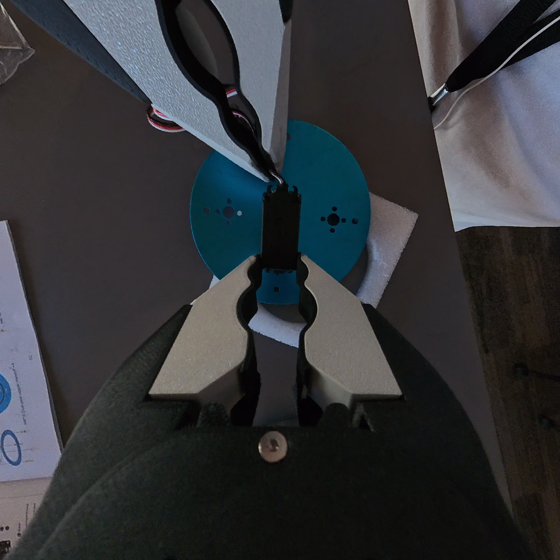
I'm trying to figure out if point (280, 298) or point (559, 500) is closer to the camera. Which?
Point (280, 298) is closer.
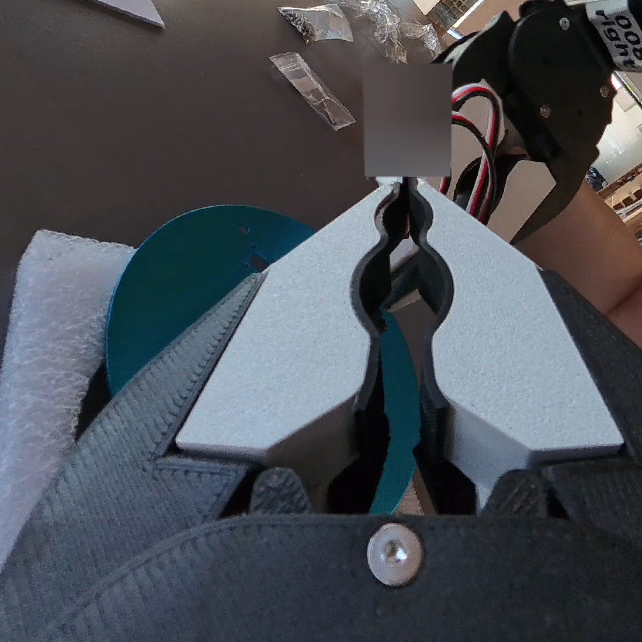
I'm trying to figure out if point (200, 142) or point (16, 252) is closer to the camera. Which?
Point (16, 252) is closer.
